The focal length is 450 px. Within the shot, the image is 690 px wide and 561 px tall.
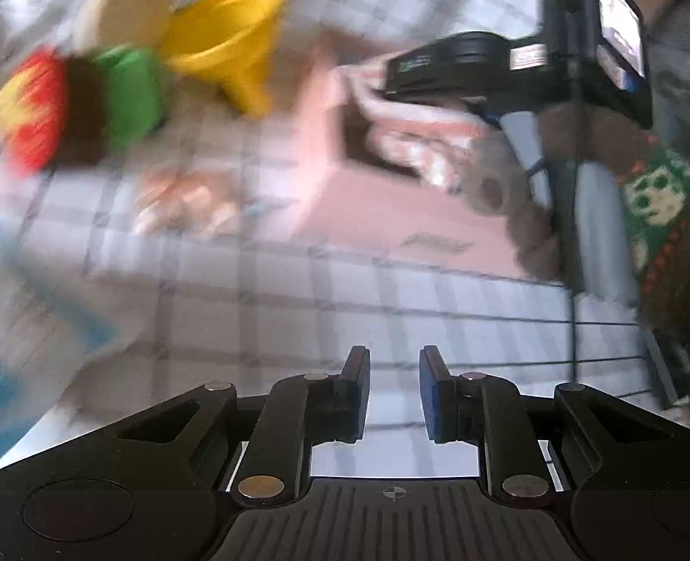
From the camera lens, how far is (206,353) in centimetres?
22.1

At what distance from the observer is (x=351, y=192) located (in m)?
0.27

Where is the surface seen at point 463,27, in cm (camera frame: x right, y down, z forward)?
(12.6, -28.0, 42.9)

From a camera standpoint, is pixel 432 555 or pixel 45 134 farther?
pixel 45 134

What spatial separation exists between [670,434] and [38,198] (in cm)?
29.6

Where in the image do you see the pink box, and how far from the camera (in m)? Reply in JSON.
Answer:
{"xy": [332, 152], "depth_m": 0.249}

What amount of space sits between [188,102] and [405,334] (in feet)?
0.78

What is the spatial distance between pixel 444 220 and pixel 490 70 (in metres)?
0.12

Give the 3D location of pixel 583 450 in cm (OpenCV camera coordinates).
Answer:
(4.1, 3.1, 6.7)

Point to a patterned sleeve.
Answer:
[668, 212]

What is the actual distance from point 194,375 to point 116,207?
0.11 metres

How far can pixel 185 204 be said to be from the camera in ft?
0.87

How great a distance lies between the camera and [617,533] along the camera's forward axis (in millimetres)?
45

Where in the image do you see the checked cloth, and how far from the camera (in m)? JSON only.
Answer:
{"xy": [452, 296], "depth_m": 0.319}

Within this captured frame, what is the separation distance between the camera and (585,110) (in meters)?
0.17

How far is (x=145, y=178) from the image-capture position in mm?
263

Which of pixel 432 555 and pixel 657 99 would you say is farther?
pixel 657 99

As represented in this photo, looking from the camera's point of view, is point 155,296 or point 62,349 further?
point 155,296

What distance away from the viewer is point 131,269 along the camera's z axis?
0.749 ft

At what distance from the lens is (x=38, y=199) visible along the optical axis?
217 mm
